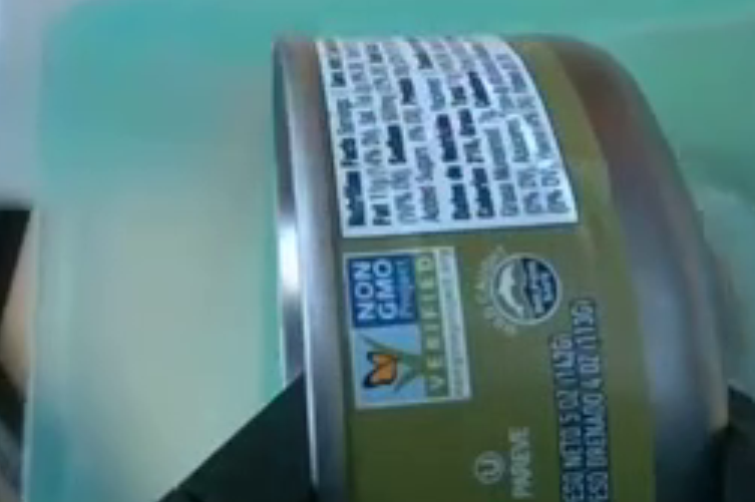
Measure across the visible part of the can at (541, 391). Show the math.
Real size ≈ 3.6 cm
Opposite edges: (311, 403), (722, 382)
Size in the image = √((722 - 311)² + (403 - 382)²) = 412 px
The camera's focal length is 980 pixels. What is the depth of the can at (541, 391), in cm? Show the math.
Depth = focal length · real size / size in the image = 980 · 3.6 / 412 = 8.6 cm
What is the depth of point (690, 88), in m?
0.205
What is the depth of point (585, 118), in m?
0.097
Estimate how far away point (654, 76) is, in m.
0.210
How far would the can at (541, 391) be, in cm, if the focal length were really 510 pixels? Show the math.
Depth = focal length · real size / size in the image = 510 · 3.6 / 412 = 4.5 cm
